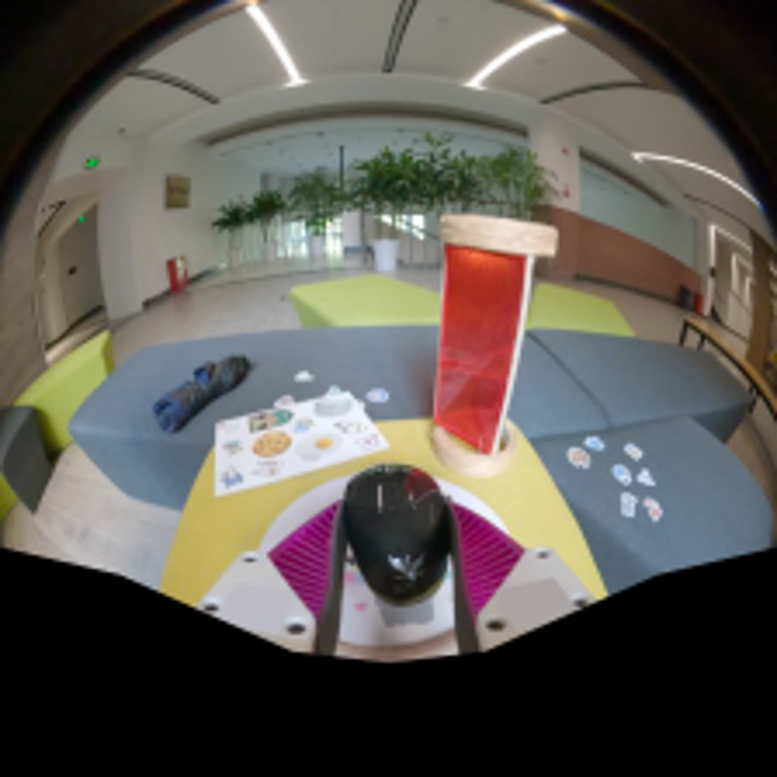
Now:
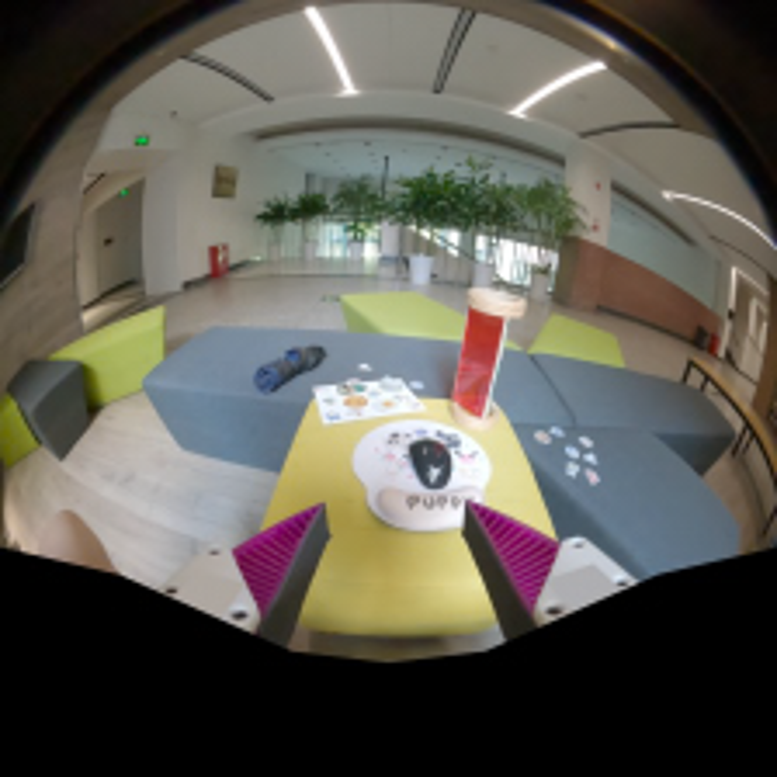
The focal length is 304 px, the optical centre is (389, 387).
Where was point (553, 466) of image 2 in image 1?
[602, 505]
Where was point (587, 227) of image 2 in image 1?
[559, 193]
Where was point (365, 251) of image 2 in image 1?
[328, 245]
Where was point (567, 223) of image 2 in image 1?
[536, 191]
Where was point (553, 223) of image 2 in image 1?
[522, 192]
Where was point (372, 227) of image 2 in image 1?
[333, 220]
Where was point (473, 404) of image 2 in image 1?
[471, 428]
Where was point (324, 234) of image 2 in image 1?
[284, 232]
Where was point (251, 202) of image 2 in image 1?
[206, 210]
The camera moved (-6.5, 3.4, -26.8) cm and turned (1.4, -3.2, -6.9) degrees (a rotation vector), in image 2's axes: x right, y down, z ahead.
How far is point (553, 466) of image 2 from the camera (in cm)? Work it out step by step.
Match in image 1: (602, 505)
Lens distortion: too large to triangulate
Depth by eye ≈ 54.7 cm
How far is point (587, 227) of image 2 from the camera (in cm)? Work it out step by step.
Match in image 1: (559, 193)
Lens distortion: too large to triangulate
Depth by eye ≈ 349.4 cm
